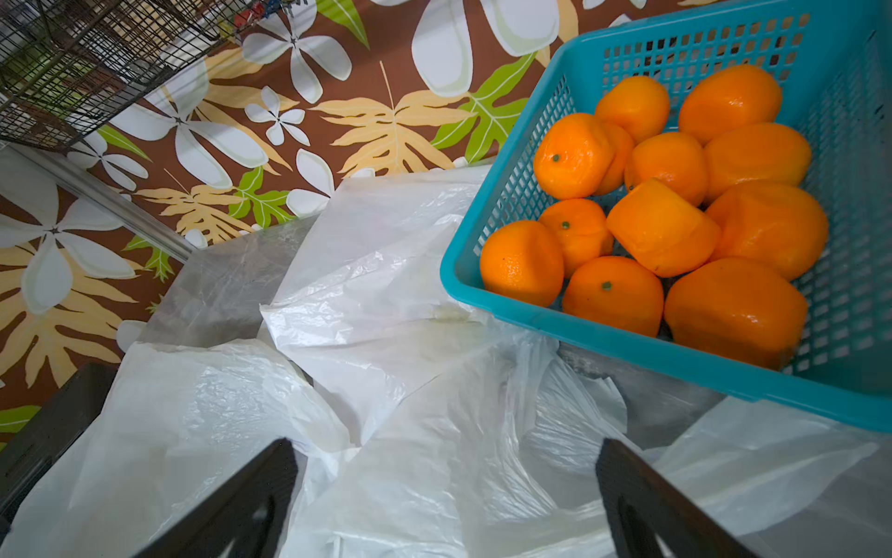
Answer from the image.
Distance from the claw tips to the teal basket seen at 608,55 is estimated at 0.439 m.
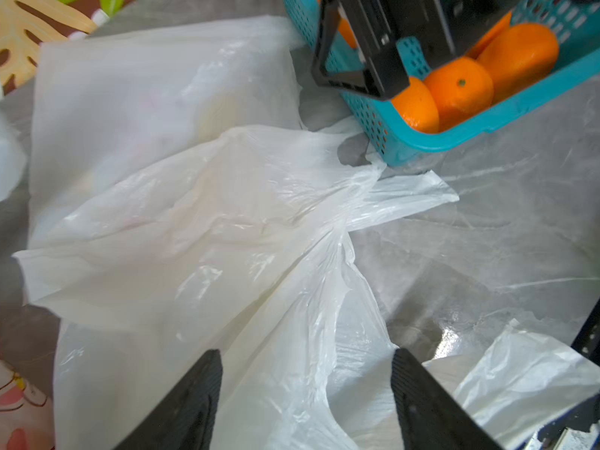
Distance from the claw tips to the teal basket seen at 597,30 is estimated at 0.376 m.
